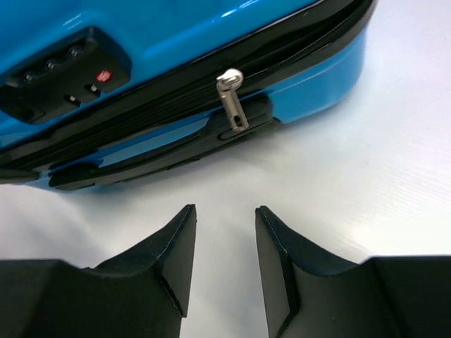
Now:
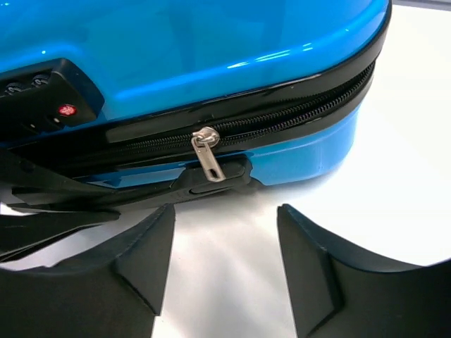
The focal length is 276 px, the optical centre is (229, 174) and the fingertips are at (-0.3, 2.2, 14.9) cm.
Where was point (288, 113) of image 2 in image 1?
[301, 42]
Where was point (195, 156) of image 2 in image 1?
[220, 102]
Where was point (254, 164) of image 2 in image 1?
[273, 101]
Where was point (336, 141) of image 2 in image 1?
[348, 66]
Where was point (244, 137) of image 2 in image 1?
[262, 75]
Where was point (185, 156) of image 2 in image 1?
[211, 105]
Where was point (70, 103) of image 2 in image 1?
[106, 69]
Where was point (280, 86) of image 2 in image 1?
[292, 15]
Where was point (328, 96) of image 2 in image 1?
[337, 18]
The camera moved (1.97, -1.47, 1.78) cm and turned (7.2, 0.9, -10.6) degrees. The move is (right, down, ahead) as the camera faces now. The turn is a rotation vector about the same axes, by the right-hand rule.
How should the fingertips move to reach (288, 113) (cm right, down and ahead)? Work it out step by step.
Same point in image 1: (301, 42)
Lens distortion: small
Without the rotation = (301, 42) rotated by (-7.2, -0.9, 10.6) degrees = (312, 97)
Shift in x = 312 - 288 = 24 px
Pixels from centre = 312 - 229 = 83 px
Depth = (focal length * move right - pixels from centre * move ahead) / shift = (276 * 1.97 - 83 * 1.78) / 24 = (543.72 - 147.74) / 24 = 395.98 / 24 = 16.5 cm
Right of the camera = (x - centre x) * depth / focal length = (288 - 229) * 16.5 / 276 = 3.5 cm
Down from the camera = (y - centre y) * depth / focal length = (113 - 174) * 16.5 / 276 = -3.6 cm
Offset = (right, down, depth) - fingertips = (3.5, -3.6, 16.5) - (-0.3, 2.2, 14.9) = (3.8, -5.8, 1.6) cm
Between the fingers? no
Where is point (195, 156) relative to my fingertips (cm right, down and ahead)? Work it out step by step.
Same point in image 1: (220, 102)
Lens distortion: small
Without the rotation = (220, 102) rotated by (-7.2, -0.9, 10.6) degrees = (226, 137)
Shift in x = 226 - 195 = 31 px
Pixels from centre = 226 - 229 = -3 px
Depth = (focal length * move right - pixels from centre * move ahead) / shift = (276 * 1.97 - (-3) * 1.78) / 31 = (543.72 - (-5.34)) / 31 = 549.06 / 31 = 17.7 cm
Right of the camera = (x - centre x) * depth / focal length = (195 - 229) * 17.7 / 276 = -2.2 cm
Down from the camera = (y - centre y) * depth / focal length = (156 - 174) * 17.7 / 276 = -1.2 cm
Offset = (right, down, depth) - fingertips = (-2.2, -1.2, 17.7) - (-0.3, 2.2, 14.9) = (-1.9, -3.4, 2.8) cm
Between the fingers? no
